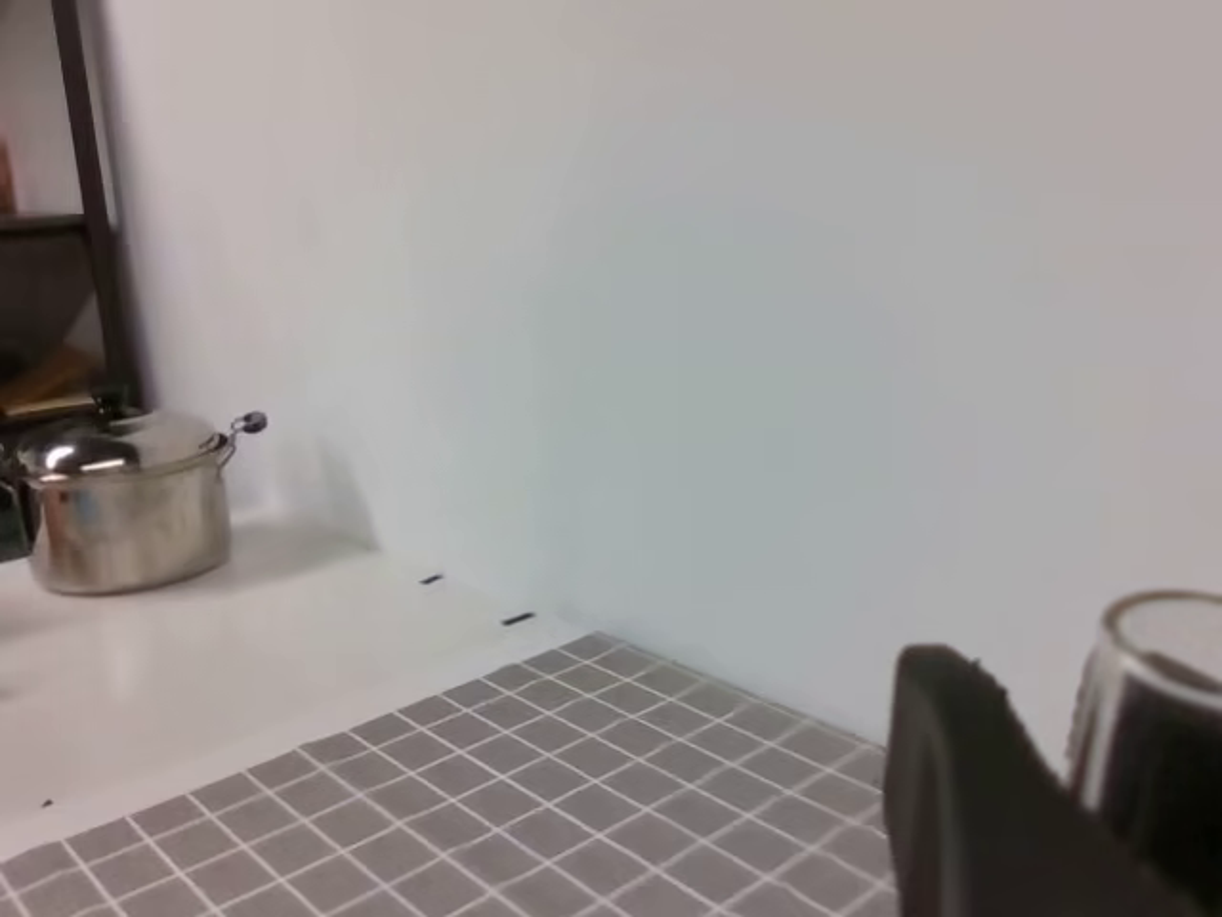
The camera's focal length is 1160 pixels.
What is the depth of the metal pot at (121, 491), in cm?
122.7
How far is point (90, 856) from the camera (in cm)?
69.1
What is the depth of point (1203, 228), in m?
0.563
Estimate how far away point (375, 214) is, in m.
1.128
